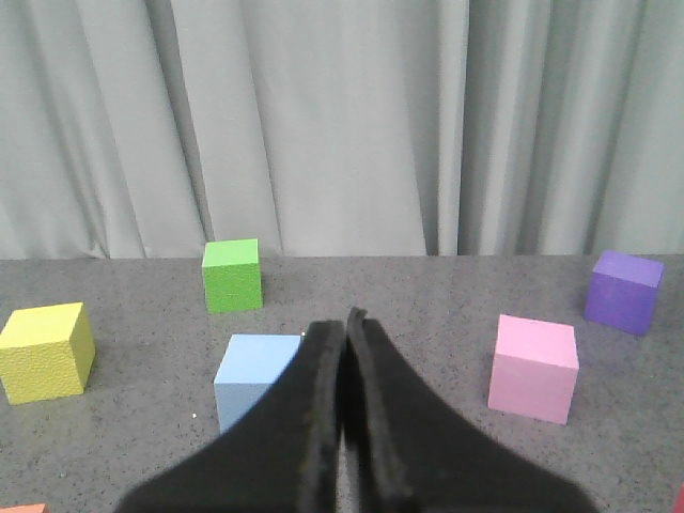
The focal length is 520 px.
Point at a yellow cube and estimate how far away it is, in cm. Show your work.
Position in the image: (46, 341)
Edges: (39, 308), (52, 398)
Size in the image = sqrt((52 - 39)^2 + (398 - 308)^2) = 91 px
True size: about 8.3 cm
Depth = focal length * true size / size in the image = 520 * 8.3 / 91 = 47.4 cm
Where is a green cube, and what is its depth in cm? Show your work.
Position in the image: (231, 269)
Edges: (228, 241), (235, 310)
Size in the image = sqrt((235 - 228)^2 + (310 - 241)^2) = 69 px
True size: about 8.1 cm
Depth = focal length * true size / size in the image = 520 * 8.1 / 69 = 61.0 cm
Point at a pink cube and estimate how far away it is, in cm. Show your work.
Position in the image: (535, 369)
Edges: (527, 416), (542, 322)
Size in the image = sqrt((542 - 527)^2 + (416 - 322)^2) = 95 px
True size: about 8.0 cm
Depth = focal length * true size / size in the image = 520 * 8.0 / 95 = 43.8 cm
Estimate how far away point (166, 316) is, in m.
0.59
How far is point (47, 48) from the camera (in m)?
0.63
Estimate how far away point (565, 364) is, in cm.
41.3
